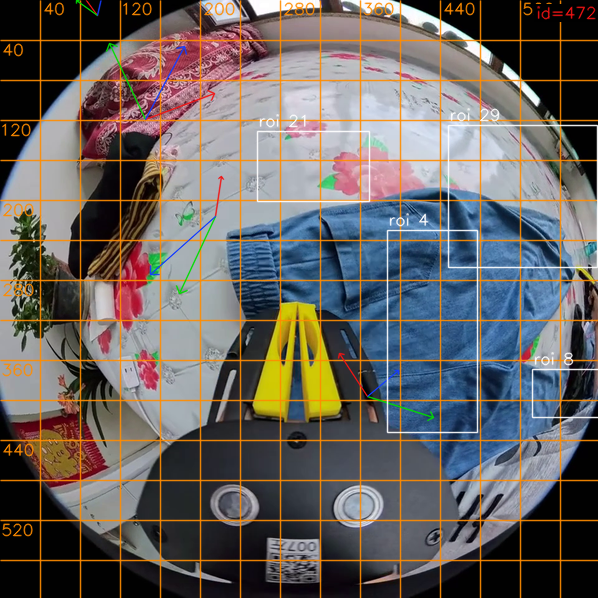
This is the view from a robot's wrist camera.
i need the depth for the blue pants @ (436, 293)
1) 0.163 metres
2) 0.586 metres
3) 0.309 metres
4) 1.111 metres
1

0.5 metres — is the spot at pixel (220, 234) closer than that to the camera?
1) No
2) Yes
2

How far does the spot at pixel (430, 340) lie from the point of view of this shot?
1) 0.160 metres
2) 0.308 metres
1

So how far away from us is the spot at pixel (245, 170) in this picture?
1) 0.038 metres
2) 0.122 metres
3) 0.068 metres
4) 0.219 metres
4

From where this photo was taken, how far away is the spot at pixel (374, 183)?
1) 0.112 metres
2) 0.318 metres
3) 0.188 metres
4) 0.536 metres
3

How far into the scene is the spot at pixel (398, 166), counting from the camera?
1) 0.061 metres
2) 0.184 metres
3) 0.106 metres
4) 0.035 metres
2

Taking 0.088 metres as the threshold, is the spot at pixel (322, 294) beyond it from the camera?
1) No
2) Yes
2

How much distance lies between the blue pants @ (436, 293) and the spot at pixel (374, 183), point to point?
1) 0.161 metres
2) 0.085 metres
1

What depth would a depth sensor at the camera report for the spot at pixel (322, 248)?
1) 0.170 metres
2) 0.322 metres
1

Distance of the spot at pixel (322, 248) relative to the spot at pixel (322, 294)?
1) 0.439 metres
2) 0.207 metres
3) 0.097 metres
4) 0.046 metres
4

